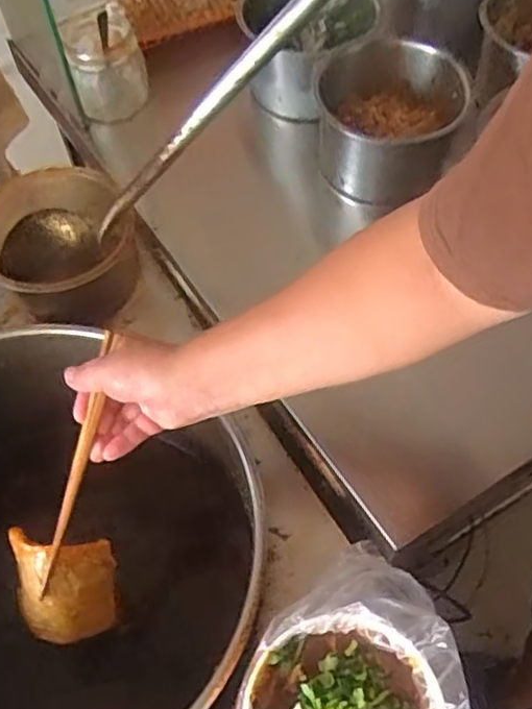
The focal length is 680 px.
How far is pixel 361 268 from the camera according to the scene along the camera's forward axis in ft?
1.477

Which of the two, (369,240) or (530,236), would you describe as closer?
(530,236)

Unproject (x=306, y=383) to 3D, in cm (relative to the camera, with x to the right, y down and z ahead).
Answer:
(2.8, 2.3, 48.5)

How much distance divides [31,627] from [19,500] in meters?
0.198

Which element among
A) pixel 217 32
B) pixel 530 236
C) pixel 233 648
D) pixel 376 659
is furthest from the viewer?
pixel 217 32

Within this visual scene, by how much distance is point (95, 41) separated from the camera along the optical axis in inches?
31.52

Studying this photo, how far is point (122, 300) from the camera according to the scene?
69.4 cm

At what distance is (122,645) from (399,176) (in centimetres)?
54.5

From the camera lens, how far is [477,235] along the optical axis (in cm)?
36.7

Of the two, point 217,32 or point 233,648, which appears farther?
point 217,32

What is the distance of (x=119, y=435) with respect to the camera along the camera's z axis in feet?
1.844

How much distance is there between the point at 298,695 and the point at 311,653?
0.102 ft

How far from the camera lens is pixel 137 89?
78.5 centimetres

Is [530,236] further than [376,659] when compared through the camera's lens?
No

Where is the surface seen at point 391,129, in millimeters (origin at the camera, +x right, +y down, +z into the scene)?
(128, -226, 727)

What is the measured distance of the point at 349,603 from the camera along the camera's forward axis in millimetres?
437

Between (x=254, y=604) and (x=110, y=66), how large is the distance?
1.875ft

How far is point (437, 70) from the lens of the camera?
28.13 inches

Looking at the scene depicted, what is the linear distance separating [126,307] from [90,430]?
18.0cm

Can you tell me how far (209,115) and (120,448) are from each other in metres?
0.288

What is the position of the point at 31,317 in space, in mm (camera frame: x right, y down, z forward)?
(-235, -33, 681)

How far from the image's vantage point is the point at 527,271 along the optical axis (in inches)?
13.35

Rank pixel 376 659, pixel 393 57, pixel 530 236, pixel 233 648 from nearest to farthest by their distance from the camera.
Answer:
pixel 530 236, pixel 376 659, pixel 233 648, pixel 393 57
